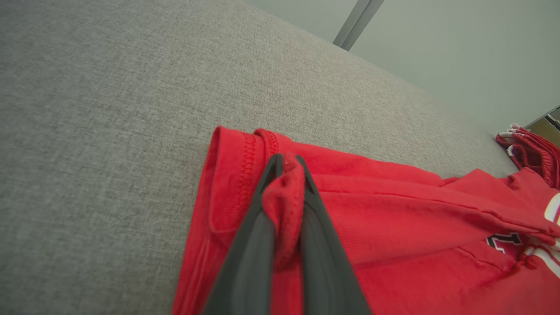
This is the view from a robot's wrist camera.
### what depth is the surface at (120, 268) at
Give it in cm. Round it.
8 centimeters

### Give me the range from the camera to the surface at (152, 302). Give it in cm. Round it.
8 centimeters

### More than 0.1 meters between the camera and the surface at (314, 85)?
Yes

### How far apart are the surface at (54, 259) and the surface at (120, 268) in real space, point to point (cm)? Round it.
2 centimeters

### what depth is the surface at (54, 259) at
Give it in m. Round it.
0.07 meters

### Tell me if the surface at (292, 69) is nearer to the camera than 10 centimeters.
No

